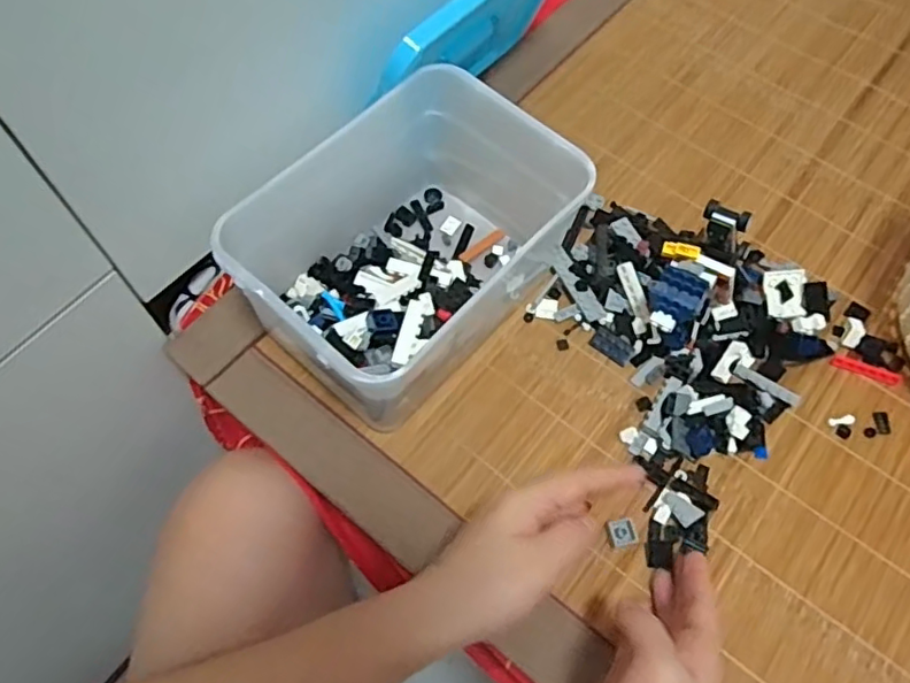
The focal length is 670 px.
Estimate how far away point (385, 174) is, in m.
0.408
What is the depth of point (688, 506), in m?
0.439
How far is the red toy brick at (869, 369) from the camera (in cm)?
49.4
